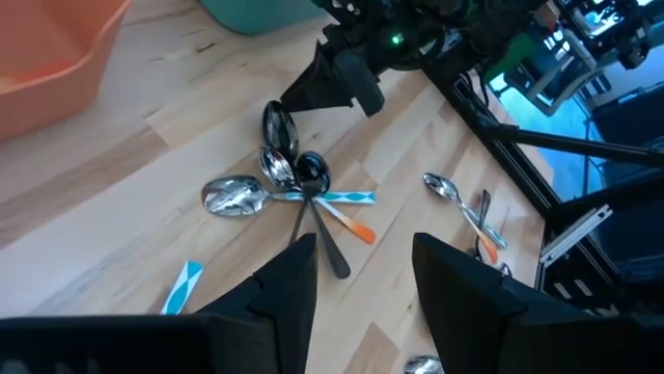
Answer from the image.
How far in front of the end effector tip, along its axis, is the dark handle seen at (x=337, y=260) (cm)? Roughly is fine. 21
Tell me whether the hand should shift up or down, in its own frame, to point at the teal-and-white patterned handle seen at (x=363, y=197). down
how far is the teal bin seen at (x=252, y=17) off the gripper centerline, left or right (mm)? left 105
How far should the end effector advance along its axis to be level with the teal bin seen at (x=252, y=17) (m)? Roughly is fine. 0.32
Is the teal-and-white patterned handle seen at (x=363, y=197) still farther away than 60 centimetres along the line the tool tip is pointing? no
